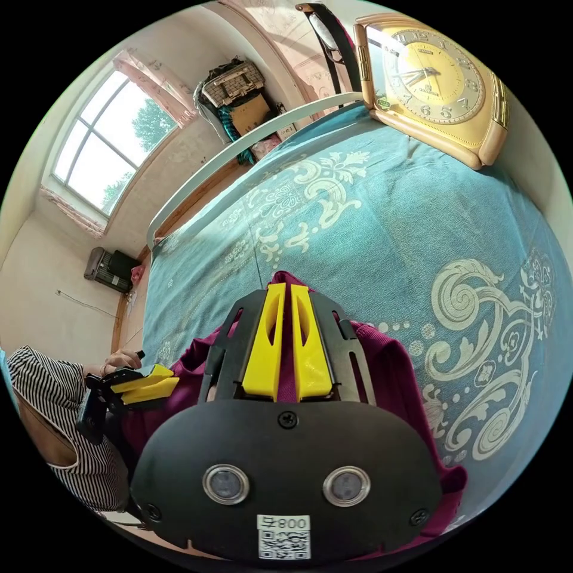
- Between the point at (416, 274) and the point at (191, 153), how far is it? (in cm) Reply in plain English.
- I get 243.1cm.
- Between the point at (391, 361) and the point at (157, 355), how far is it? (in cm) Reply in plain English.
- I get 42.0cm.
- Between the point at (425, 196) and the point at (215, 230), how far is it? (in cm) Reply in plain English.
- I get 39.1cm.
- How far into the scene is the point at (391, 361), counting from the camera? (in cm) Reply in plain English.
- It's 11.9cm away.
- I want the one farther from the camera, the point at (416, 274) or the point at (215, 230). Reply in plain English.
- Looks like the point at (215, 230).
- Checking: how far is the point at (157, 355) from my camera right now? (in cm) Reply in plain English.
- Roughly 28.9cm.
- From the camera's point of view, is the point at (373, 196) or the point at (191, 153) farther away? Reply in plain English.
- Farther: the point at (191, 153)
